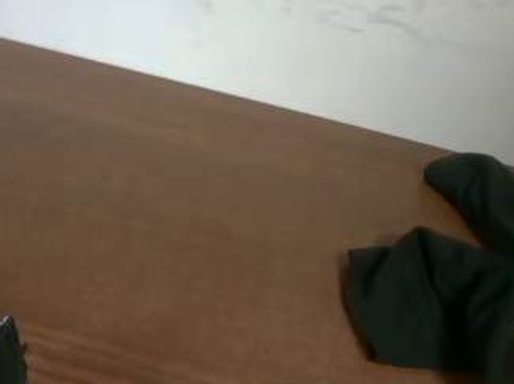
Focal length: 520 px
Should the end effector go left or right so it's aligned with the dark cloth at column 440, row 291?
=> right
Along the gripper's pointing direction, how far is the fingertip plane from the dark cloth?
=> ~22 cm
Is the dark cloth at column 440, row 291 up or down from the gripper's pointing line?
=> down
